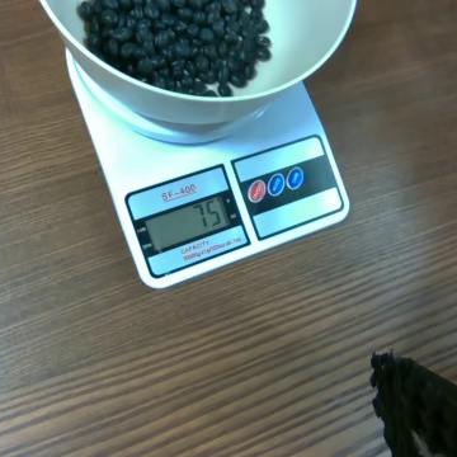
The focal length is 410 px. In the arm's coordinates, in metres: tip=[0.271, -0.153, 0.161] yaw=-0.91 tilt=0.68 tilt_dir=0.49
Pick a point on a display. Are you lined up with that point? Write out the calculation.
Display: at (188, 222)
Spot straight below the gripper: (155, 340)
Gap right in the image ≈ 0.017 m
Gap up in the image ≈ 0.073 m
Image right, in the arm's axes = (cos(yaw), sin(yaw)) = (cos(-0.91), sin(-0.91)) = (0.614, -0.790)
Image up, in the arm's axes = (-sin(yaw), cos(yaw)) = (0.790, 0.614)
Move = gap right * image right + gap up * image up = 0.017 * (0.614, -0.790) + 0.073 * (0.790, 0.614) = (0.068, 0.031) m
Goal = tip + move = (0.271, -0.153) + (0.068, 0.031) = (0.339, -0.122) m
Distance to move = sqrt(0.068^2 + 0.031^2) = 0.075 m
Lined up (within 0.02 m)? 0.075 >= 0.02, so no
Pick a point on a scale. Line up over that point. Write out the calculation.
Scale: at (227, 189)
Spot straight below the gripper: (155, 340)
Gap right in the image ≈ 0.042 m
Gap up in the image ≈ 0.095 m
Image right, in the arm's axes = (cos(yaw), sin(yaw)) = (cos(-0.91), sin(-0.91)) = (0.614, -0.790)
Image up, in the arm's axes = (-sin(yaw), cos(yaw)) = (0.790, 0.614)
Move = gap right * image right + gap up * image up = 0.042 * (0.614, -0.790) + 0.095 * (0.790, 0.614) = (0.101, 0.025) m
Goal = tip + move = (0.271, -0.153) + (0.101, 0.025) = (0.372, -0.128) m
Distance to move = sqrt(0.101^2 + 0.025^2) = 0.104 m
Lined up to begin with (within 0.02 m)? 0.104 >= 0.02, so no
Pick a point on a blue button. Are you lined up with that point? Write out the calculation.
Blue button: at (296, 177)
Spot straight below the gripper: (155, 340)
Gap right in the image ≈ 0.090 m
Gap up in the image ≈ 0.107 m
Image right, in the arm's axes = (cos(yaw), sin(yaw)) = (cos(-0.91), sin(-0.91)) = (0.614, -0.790)
Image up, in the arm's axes = (-sin(yaw), cos(yaw)) = (0.790, 0.614)
Move = gap right * image right + gap up * image up = 0.090 * (0.614, -0.790) + 0.107 * (0.790, 0.614) = (0.140, -0.005) m
Goal = tip + move = (0.271, -0.153) + (0.140, -0.005) = (0.411, -0.158) m
Distance to move = sqrt(0.140^2 + (-0.005)^2) = 0.140 m
Lined up (within 0.02 m)? 0.140 >= 0.02, so no
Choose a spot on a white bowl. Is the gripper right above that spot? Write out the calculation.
White bowl: at (310, 23)
Spot straight below the gripper: (155, 340)
Gap right in the image ≈ 0.082 m
Gap up in the image ≈ 0.183 m
Image right, in the arm's axes = (cos(yaw), sin(yaw)) = (cos(-0.91), sin(-0.91)) = (0.614, -0.790)
Image up, in the arm's axes = (-sin(yaw), cos(yaw)) = (0.790, 0.614)
Move = gap right * image right + gap up * image up = 0.082 * (0.614, -0.790) + 0.183 * (0.790, 0.614) = (0.195, 0.048) m
Goal = tip + move = (0.271, -0.153) + (0.195, 0.048) = (0.466, -0.105) m
Distance to move = sqrt(0.195^2 + 0.048^2) = 0.201 m
Lined up (within 0.02 m)? 0.201 >= 0.02, so no
